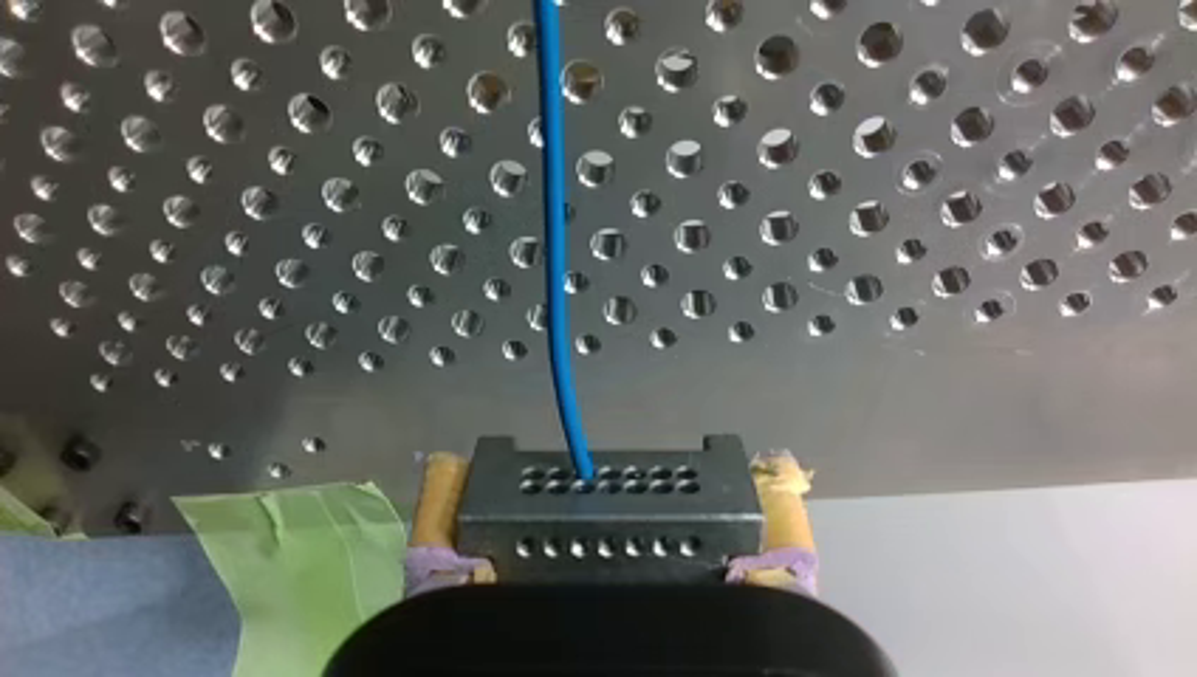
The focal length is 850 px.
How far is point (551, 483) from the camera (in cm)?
11.6
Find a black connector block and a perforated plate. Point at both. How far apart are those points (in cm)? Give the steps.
Black connector block: at (608, 506), depth ≈ 11.1 cm
Perforated plate: at (916, 351), depth ≈ 21.8 cm
Gap across the image ≈ 8.3 cm
Depth gap = 21.8 − 11.1 = 10.7 cm
Straight-line distance = √(gap across the image² + depth gap²) = √(8.3² + 10.7²) = 13.5 cm
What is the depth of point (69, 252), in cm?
21.0
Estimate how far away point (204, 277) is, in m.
0.21
